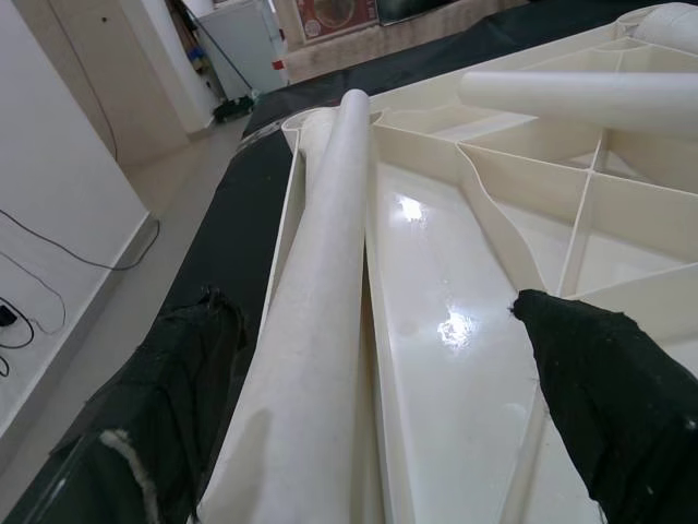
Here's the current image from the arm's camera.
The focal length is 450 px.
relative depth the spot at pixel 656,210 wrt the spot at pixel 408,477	2.4 in.
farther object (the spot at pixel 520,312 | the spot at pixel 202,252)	The spot at pixel 202,252.
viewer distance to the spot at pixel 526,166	10.3 in.
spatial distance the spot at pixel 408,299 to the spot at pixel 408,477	3.7 in.
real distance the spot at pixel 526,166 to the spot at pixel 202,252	9.5 in.
